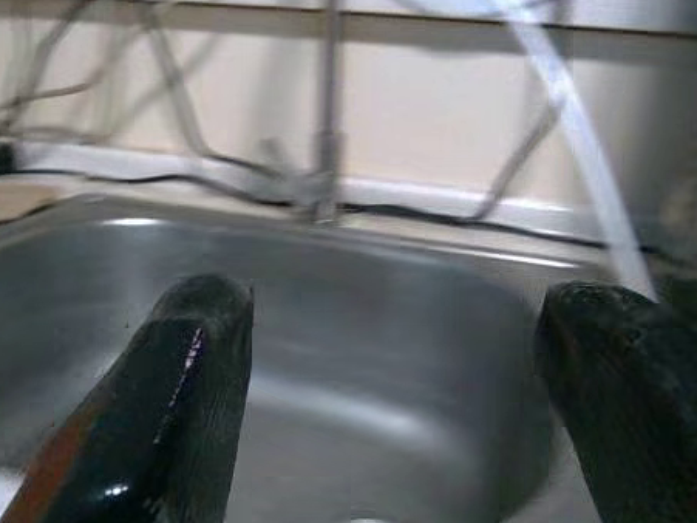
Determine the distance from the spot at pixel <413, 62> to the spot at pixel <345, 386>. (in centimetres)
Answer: Around 31.2 centimetres, point to point.
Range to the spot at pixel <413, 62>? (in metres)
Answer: It's about 0.577 metres away.
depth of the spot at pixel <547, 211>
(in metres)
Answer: About 0.584 metres from the camera.
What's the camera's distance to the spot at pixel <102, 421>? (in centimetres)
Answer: Around 6.2 centimetres.
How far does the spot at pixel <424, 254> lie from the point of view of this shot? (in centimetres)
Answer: 54.1 centimetres or so.
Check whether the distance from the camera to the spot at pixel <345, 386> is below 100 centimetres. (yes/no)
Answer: Yes
